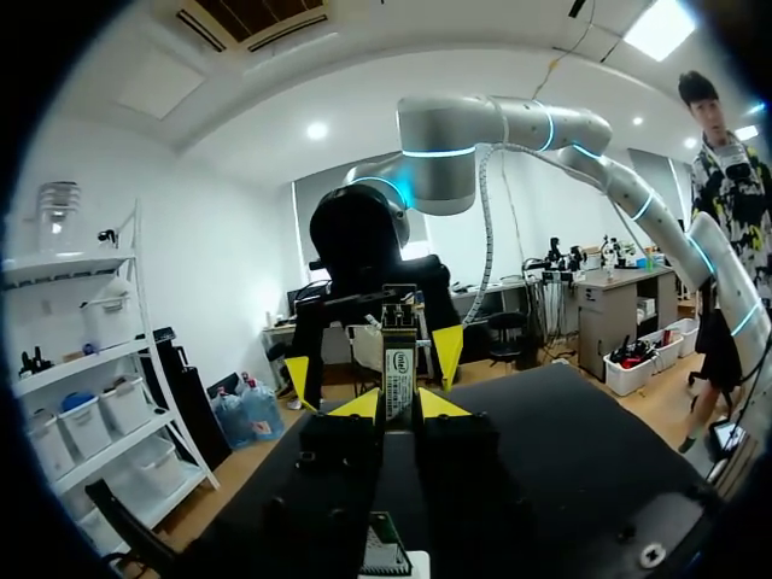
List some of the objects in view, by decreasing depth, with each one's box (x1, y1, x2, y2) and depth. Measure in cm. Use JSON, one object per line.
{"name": "gray desk", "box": [451, 280, 526, 323], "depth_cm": 252.2}
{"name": "black office chair", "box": [487, 312, 527, 367], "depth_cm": 186.8}
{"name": "clear plastic container", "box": [241, 380, 285, 440], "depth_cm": 156.7}
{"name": "clear plastic container", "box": [212, 391, 256, 450], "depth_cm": 142.8}

